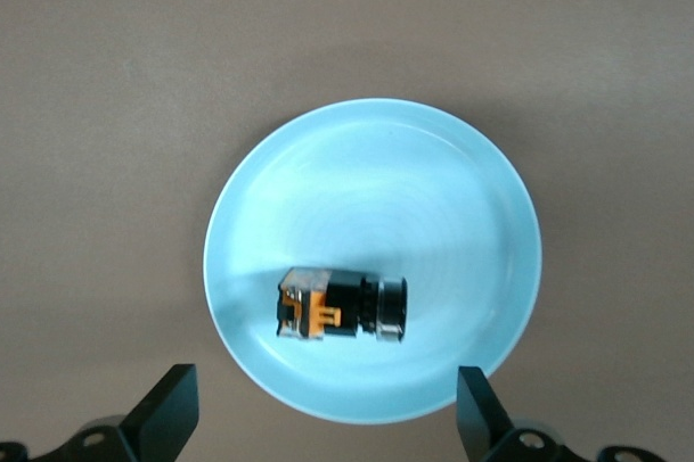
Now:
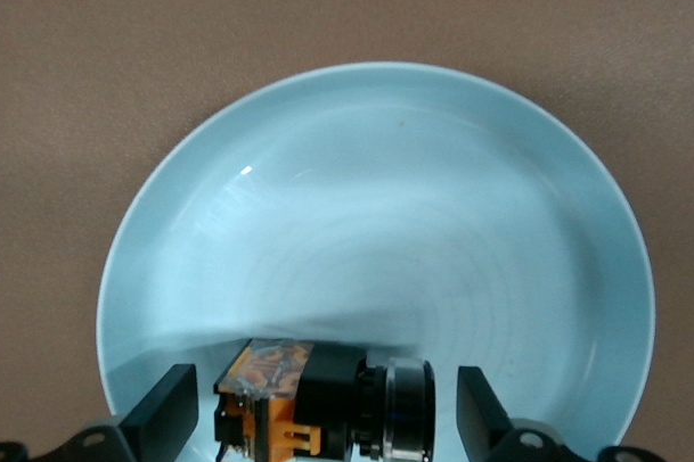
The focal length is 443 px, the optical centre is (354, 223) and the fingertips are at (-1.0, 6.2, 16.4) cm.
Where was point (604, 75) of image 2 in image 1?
[516, 106]
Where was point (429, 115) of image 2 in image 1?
[407, 128]
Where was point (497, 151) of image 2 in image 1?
[449, 152]
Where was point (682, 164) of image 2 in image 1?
[564, 162]
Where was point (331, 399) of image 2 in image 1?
[347, 294]
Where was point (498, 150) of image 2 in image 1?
[449, 151]
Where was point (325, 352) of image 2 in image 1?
[340, 272]
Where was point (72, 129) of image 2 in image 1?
[185, 131]
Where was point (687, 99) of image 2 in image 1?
[567, 122]
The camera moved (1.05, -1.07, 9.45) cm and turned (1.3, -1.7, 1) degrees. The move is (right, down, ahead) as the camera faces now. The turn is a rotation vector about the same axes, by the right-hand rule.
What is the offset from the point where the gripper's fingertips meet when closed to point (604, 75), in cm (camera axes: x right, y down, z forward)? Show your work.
In image 1: (516, 106)
Lens distortion: small
Corrected for the turn = (516, 106) rotated by (-1.3, 1.7, -1) degrees = (528, 113)
Shift in x = 528 - 604 = -76 px
Pixels from centre = 528 - 354 = 174 px
Depth = (focal length × move right - pixels from centre × move ahead) / shift = (443 × 1.05 - 174 × 9.45) / (-76) = (465.15 - 1644.3) / (-76) = -1179.15 / (-76) = 15.5 cm
Right of the camera = (x - centre x) × depth / focal length = (604 - 354) × 15.5 / 443 = 8.7 cm
Down from the camera = (y - centre y) × depth / focal length = (75 - 223) × 15.5 / 443 = -5.2 cm
From the fingertips = (right, down, depth) - fingertips = (8.7, -5.2, 15.5) - (-1.0, 6.2, 16.4) = (9.7, -11.4, -0.9) cm
Would closing now pinch that exact spot? no
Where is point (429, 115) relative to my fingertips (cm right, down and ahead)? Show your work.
In image 1: (407, 128)
Lens distortion: small
Corrected for the turn = (407, 128) rotated by (-1.3, 1.7, -1) degrees = (419, 137)
Shift in y = 137 - 115 = 22 px
Pixels from centre = 137 - 223 = -86 px
Depth = (focal length × move down - pixels from centre × move ahead) / shift = (443 × (-1.07) - (-86) × 9.45) / 22 = (-474.01 - (-812.7)) / 22 = 338.69 / 22 = 15.4 cm
Right of the camera = (x - centre x) × depth / focal length = (429 - 354) × 15.4 / 443 = 2.6 cm
Down from the camera = (y - centre y) × depth / focal length = (115 - 223) × 15.4 / 443 = -3.8 cm
From the fingertips = (right, down, depth) - fingertips = (2.6, -3.8, 15.4) - (-1.0, 6.2, 16.4) = (3.6, -10.0, -1.0) cm
Would closing now pinch that exact spot? no
